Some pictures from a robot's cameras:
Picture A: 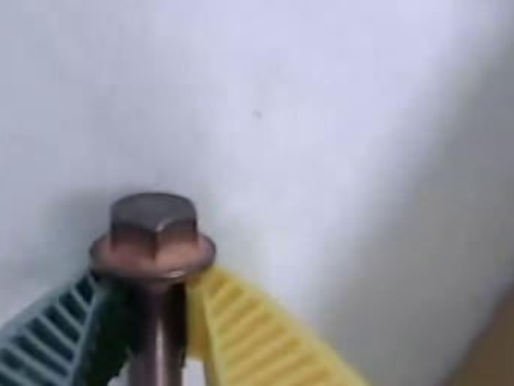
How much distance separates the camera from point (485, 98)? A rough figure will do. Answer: 0.14 m
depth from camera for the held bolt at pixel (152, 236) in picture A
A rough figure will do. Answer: 0.12 m
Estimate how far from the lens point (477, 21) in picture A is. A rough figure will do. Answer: 0.14 m
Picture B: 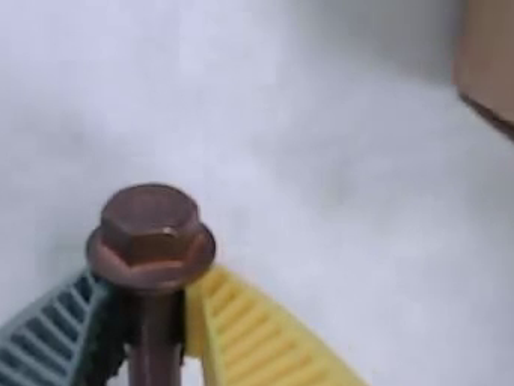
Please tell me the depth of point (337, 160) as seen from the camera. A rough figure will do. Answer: 0.16 m
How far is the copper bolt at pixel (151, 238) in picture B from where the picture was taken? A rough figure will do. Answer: 0.11 m
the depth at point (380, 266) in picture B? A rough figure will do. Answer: 0.17 m
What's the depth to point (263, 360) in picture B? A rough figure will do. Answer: 0.11 m
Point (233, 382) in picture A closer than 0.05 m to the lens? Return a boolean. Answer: false
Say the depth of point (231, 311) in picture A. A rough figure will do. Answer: 0.11 m
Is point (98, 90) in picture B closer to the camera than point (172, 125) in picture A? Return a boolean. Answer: false
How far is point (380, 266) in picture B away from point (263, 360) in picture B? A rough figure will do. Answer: 0.07 m
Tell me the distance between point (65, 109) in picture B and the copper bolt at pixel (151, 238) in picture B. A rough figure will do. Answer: 0.06 m
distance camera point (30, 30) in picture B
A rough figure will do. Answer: 0.15 m
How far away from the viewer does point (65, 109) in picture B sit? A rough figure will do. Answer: 0.16 m
